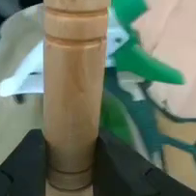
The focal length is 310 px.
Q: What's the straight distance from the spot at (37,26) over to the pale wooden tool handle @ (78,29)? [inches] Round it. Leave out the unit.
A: 5
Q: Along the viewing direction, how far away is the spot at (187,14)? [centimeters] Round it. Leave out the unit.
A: 32
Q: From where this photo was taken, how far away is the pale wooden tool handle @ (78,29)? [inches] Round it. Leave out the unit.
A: 3
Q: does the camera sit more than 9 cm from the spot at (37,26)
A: Yes.
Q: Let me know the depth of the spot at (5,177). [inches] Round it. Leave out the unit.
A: 3
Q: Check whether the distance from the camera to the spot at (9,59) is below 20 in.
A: Yes.
